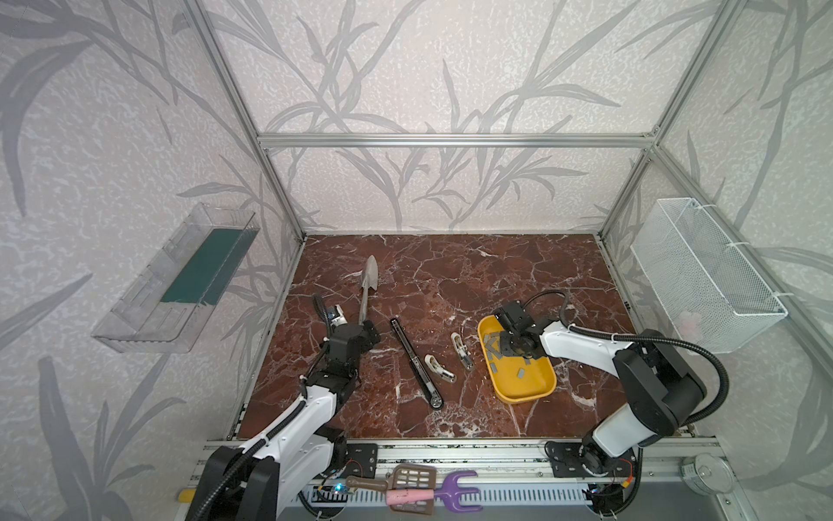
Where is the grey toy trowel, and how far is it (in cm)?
(371, 278), 107.4 cm
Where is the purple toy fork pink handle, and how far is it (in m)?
(450, 491), 0.693 m
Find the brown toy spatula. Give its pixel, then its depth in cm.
(403, 476), 74.0 cm
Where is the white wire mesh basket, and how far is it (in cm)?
(723, 313), 61.9 cm
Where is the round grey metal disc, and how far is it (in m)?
(706, 474), 0.691 m
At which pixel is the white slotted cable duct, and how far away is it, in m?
(564, 494), 0.720 m
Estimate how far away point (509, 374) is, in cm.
88.4
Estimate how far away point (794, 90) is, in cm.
61.7
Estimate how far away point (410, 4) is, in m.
0.733
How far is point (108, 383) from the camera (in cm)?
55.8
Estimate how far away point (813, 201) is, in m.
0.587
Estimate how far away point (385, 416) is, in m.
0.825
